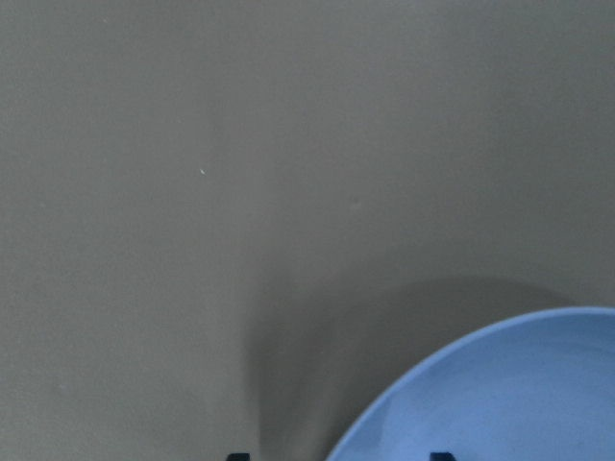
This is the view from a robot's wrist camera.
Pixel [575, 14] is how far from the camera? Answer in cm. 19.6
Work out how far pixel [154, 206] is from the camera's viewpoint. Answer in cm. 16.1
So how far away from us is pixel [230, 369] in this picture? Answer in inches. 6.4
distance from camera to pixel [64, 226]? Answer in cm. 15.5
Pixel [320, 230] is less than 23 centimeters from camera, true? Yes.
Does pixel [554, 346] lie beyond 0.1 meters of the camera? Yes.
